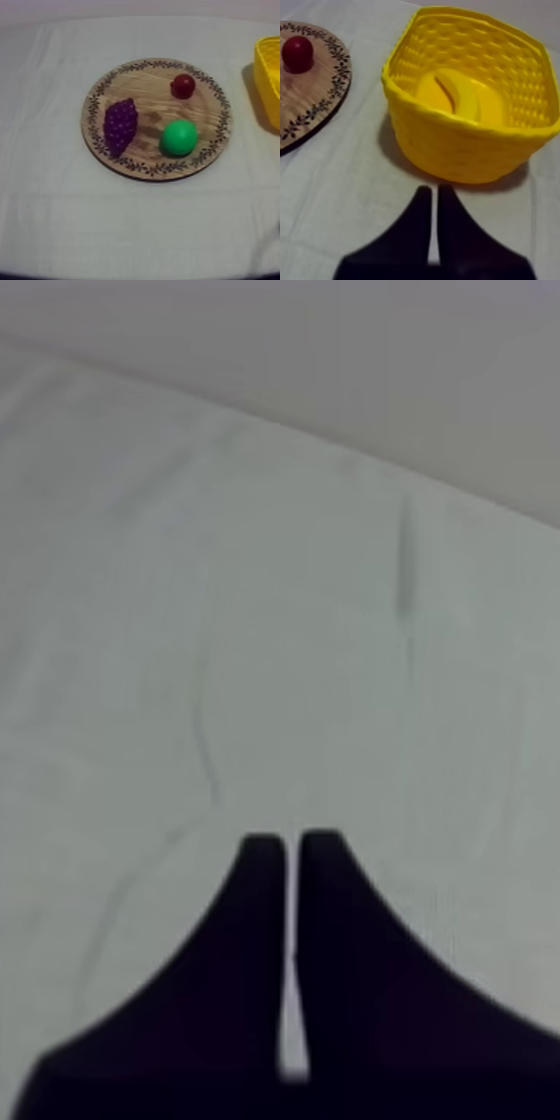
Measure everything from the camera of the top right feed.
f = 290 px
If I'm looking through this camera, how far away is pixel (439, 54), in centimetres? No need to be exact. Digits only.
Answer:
40
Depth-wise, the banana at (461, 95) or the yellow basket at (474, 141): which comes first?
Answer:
yellow basket
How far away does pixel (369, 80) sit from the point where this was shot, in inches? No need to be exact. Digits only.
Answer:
15
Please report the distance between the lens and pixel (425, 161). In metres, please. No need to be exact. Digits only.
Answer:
0.29
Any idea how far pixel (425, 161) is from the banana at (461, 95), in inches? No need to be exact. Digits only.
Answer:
5
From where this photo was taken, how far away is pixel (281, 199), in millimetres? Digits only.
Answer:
260
